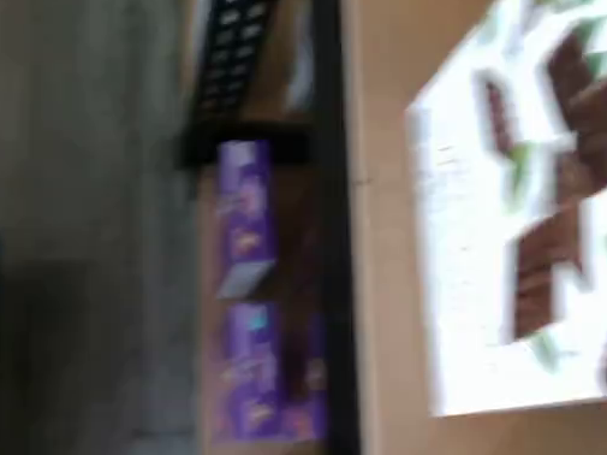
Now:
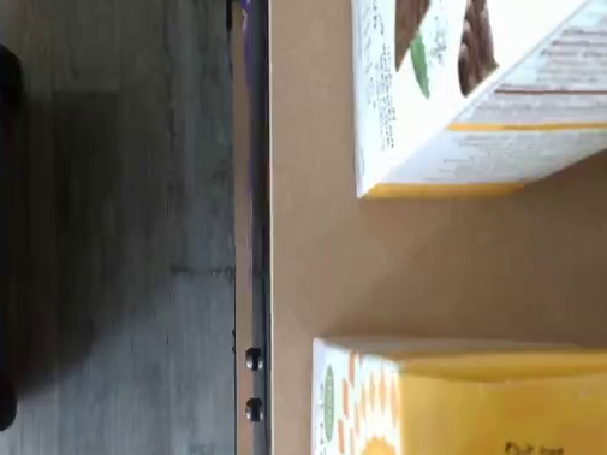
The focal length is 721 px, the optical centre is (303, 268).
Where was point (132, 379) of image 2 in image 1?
out of view
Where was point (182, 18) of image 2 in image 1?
[146, 194]
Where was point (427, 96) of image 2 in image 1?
[554, 372]
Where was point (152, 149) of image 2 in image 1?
[115, 315]
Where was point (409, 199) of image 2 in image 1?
[478, 418]
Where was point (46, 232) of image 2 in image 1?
[4, 400]
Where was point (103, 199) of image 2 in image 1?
[65, 365]
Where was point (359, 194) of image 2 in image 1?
[441, 416]
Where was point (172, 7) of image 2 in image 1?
[138, 184]
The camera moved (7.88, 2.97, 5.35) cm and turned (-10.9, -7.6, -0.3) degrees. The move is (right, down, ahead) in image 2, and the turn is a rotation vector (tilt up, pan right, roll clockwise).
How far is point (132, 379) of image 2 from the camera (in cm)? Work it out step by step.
In image 1: out of view, so can't triangulate
Estimated depth ≈ 95.6 cm
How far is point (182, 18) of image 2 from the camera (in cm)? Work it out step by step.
In image 1: (146, 194)
Lens distortion: small
Without the rotation = (146, 194) rotated by (10.9, 7.6, 0.3) degrees = (241, 53)
Disparity in x = 241 − 182 = 59 px
Pixels from centre = 241 − 303 = -62 px
Depth = (focal length × move right − pixels from centre × move ahead) / disparity = (721 × 7.88 − (-62) × 5.35) / 59 = (5681.48 − (-331.7)) / 59 = 6013.18 / 59 = 101.9 cm
